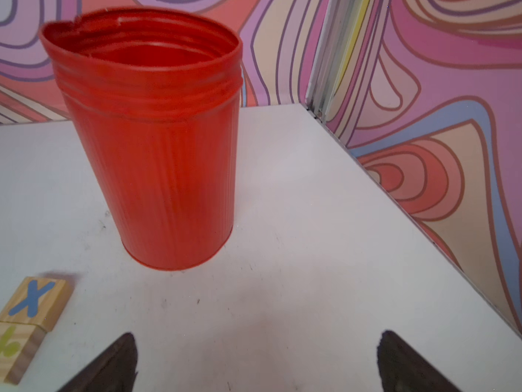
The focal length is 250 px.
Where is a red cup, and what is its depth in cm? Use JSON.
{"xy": [135, 125], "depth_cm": 12.2}
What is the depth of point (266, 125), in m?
0.394
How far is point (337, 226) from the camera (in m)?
0.273
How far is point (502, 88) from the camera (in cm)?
24.3
